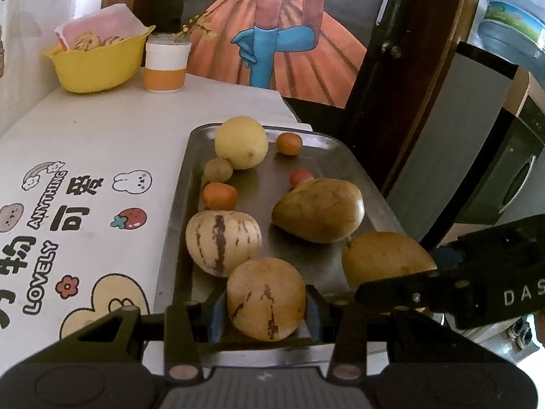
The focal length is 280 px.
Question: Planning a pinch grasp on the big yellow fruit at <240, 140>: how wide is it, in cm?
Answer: Approximately 5.5 cm

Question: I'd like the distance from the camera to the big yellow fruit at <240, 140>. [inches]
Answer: Approximately 10.3 in

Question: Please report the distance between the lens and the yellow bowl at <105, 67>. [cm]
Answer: Approximately 34.6 cm

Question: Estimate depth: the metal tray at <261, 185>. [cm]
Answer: Approximately 27.9 cm

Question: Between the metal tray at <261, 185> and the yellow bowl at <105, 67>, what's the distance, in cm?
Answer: Approximately 34.4 cm

